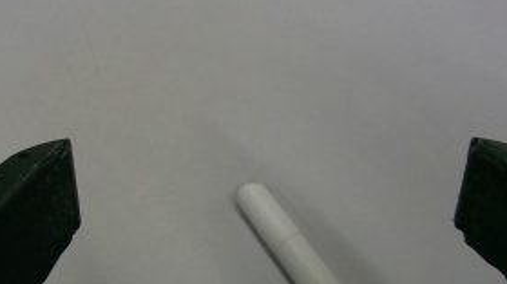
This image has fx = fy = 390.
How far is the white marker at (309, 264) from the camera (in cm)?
13.0
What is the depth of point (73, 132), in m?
0.189
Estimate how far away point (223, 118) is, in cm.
18.6
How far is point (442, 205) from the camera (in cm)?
15.4
